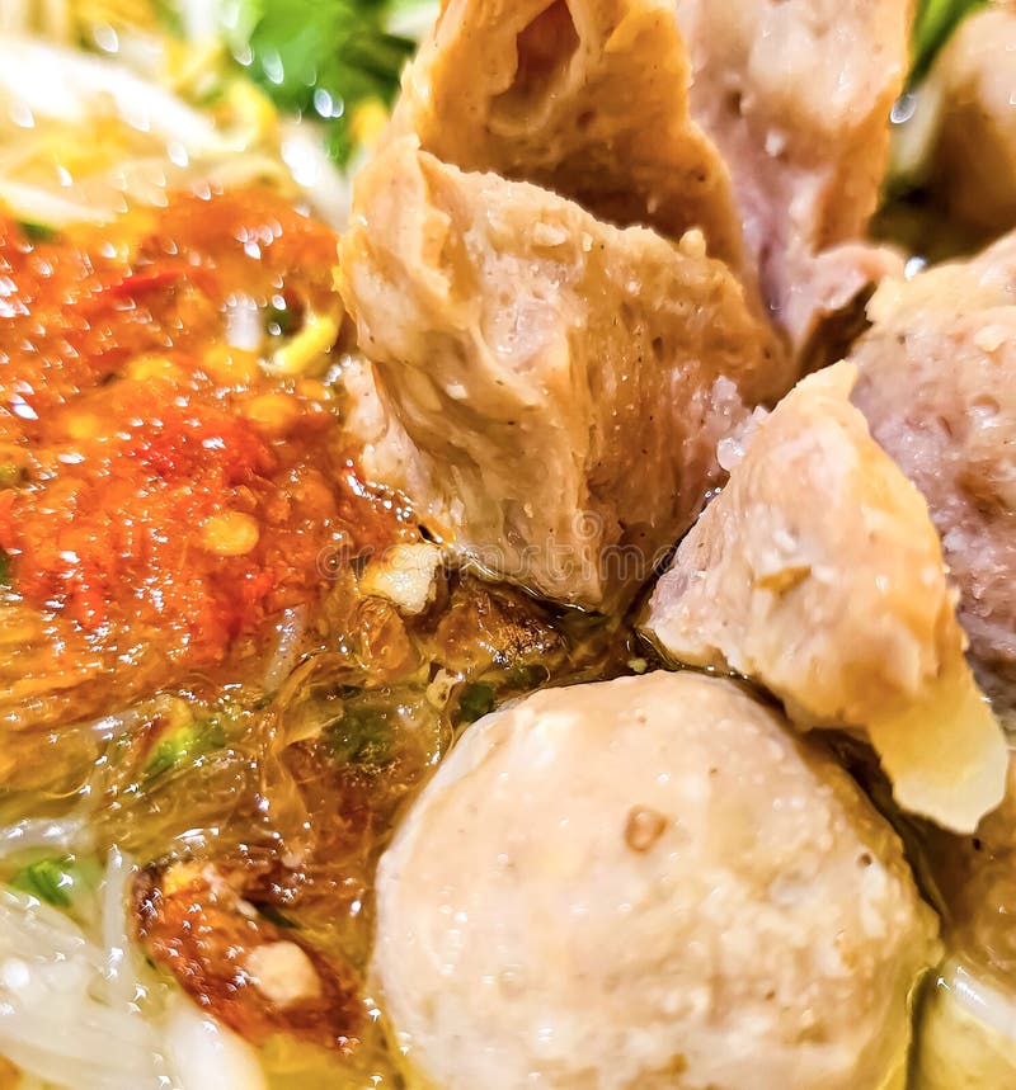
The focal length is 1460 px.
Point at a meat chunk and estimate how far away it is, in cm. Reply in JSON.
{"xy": [545, 372], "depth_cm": 7.7}
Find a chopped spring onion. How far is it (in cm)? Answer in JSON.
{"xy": [57, 879], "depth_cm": 8.3}
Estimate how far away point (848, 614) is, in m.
0.070
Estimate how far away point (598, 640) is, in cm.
9.2
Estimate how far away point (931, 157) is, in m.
0.116
